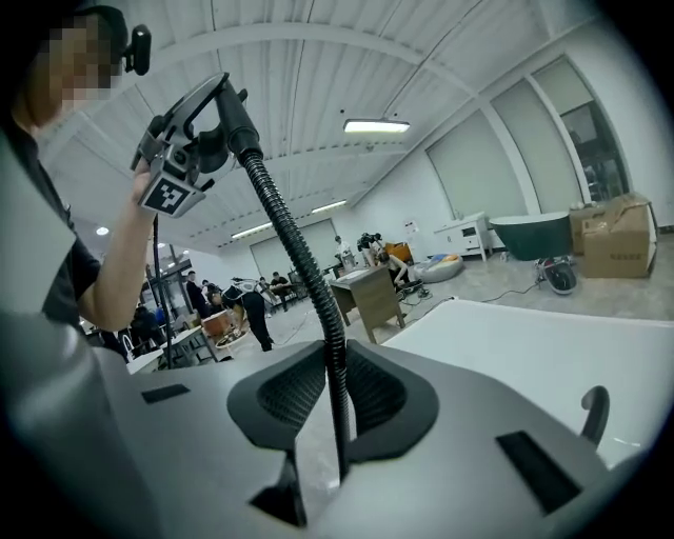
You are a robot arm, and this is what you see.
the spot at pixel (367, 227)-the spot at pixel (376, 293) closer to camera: the spot at pixel (376, 293)
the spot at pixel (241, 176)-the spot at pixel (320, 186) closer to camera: the spot at pixel (241, 176)
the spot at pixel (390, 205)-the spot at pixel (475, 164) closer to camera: the spot at pixel (475, 164)
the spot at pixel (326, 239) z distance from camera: 17.3 feet
